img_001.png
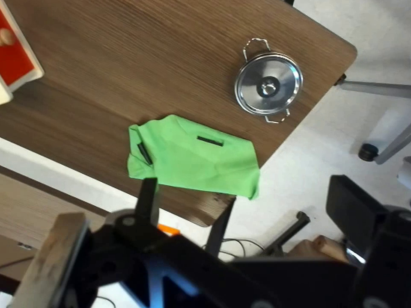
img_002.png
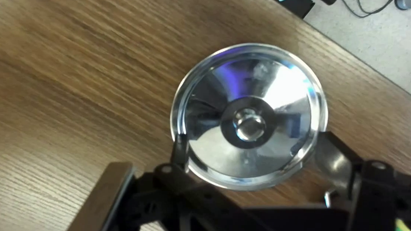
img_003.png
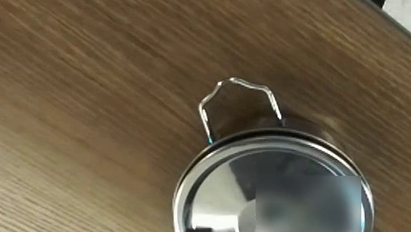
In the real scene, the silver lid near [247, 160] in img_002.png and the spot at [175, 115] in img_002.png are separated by 5.4 cm, point to point.
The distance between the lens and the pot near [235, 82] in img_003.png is 29.1 cm.
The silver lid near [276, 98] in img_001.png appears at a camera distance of 48.5 cm.
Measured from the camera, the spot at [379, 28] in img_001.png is 107.4 cm away.
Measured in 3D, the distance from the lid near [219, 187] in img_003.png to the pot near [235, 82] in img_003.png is 5.2 cm.
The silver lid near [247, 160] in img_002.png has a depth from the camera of 17.4 cm.
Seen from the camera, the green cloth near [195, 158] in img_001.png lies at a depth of 58.7 cm.
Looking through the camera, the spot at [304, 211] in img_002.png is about 9.3 cm away.
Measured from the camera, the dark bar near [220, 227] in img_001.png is 69.7 cm away.
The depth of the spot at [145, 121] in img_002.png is 17.4 cm.
